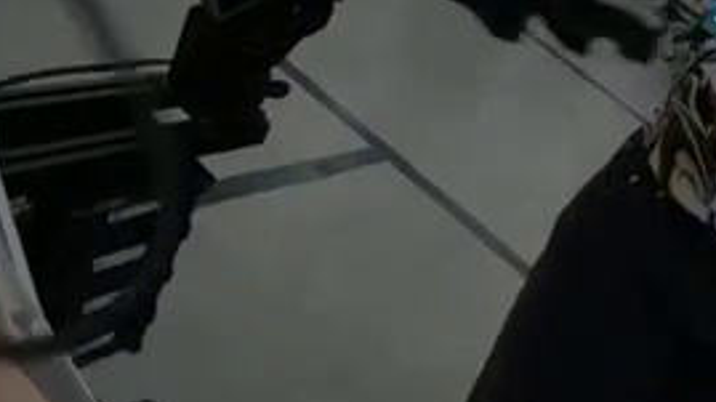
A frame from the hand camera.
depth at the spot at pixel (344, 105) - 9.1 ft
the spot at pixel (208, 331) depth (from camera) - 5.8 ft
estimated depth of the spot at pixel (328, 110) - 8.9 ft
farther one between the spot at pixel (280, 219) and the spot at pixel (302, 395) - the spot at pixel (280, 219)
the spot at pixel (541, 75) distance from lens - 12.3 ft
